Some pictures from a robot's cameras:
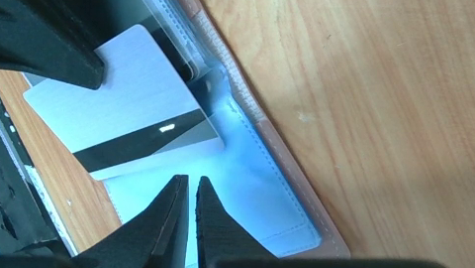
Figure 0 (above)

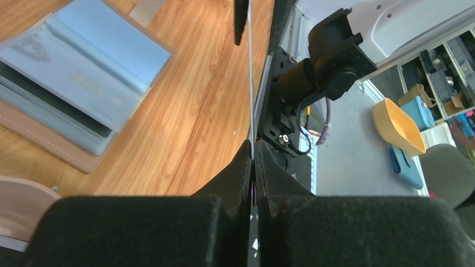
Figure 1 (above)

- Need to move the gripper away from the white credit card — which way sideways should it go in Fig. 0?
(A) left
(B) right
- B
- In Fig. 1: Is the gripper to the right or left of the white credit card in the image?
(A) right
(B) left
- A
